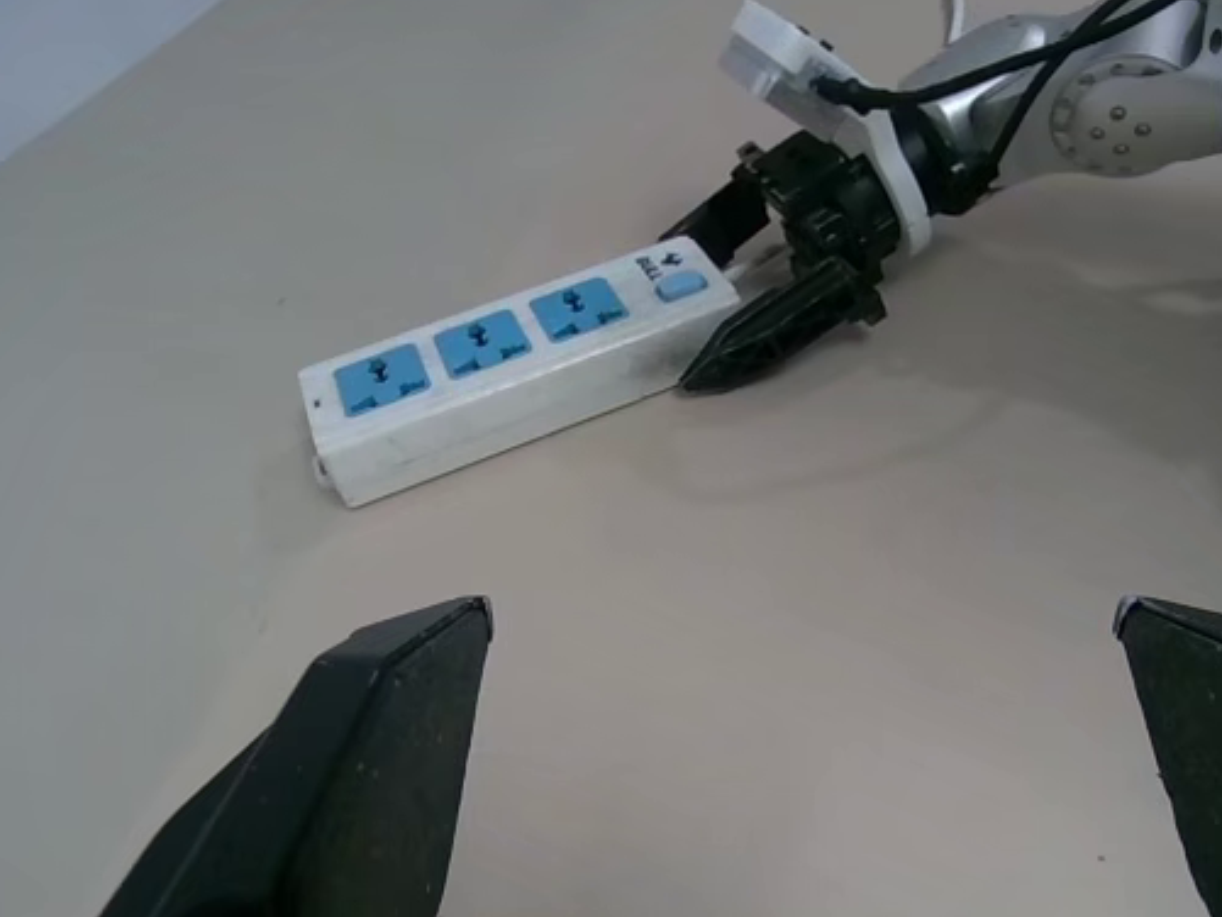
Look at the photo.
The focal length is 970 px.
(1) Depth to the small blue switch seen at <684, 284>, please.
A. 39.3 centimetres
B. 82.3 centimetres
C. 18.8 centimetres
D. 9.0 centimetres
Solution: A
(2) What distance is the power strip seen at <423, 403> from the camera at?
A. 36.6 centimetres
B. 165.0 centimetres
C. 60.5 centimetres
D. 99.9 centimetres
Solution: A
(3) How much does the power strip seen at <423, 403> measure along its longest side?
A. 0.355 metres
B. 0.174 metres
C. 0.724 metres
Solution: B
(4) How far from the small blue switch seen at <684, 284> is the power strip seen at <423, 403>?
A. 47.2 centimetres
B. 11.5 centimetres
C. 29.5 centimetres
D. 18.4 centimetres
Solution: B
